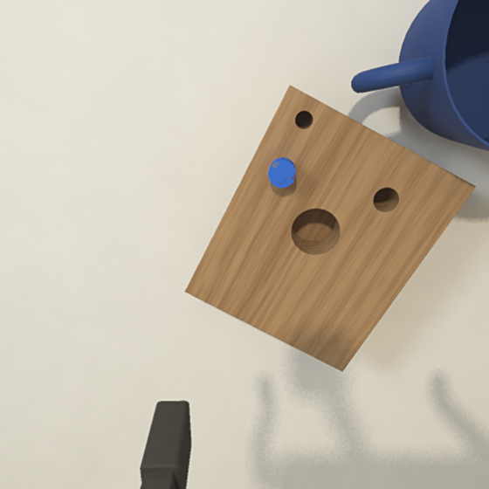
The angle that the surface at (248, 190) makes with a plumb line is 90 degrees.
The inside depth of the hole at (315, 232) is 3 cm.
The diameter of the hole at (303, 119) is 1 cm.
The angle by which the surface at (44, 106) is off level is 0 degrees.
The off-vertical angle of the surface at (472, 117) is 90 degrees.
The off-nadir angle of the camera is 19 degrees.
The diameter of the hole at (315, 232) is 3 cm.
